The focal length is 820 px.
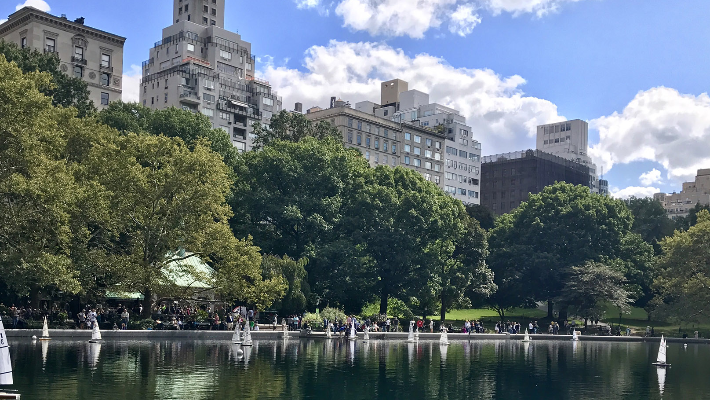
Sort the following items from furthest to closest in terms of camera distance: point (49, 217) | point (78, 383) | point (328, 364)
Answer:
point (49, 217), point (328, 364), point (78, 383)

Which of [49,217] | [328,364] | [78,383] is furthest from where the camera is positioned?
[49,217]

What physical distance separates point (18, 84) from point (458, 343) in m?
40.8

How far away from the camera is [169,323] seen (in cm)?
6029

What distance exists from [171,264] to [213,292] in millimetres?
4122

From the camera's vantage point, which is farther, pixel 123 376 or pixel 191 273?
pixel 191 273

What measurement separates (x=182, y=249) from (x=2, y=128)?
54.9 ft

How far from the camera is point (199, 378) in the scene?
3223cm

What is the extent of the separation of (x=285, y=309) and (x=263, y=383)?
124ft

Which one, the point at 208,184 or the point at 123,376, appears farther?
the point at 208,184

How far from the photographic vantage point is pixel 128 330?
183 ft

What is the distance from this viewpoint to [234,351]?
47.1m

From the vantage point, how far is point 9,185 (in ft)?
166

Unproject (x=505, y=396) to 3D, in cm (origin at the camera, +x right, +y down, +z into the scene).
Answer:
(572, 746, 3116)

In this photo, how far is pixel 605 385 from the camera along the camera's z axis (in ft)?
121

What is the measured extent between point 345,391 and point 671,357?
126ft

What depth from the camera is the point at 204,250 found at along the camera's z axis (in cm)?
6112

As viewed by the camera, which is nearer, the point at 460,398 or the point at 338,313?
the point at 460,398

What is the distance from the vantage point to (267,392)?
29.1 metres

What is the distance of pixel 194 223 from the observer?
60533mm

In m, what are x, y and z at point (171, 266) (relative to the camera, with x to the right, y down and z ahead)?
(-14.27, 5.15, 63.42)

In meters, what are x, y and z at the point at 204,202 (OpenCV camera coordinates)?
(-11.16, 0.20, 60.68)

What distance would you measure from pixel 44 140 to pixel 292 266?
22714 millimetres
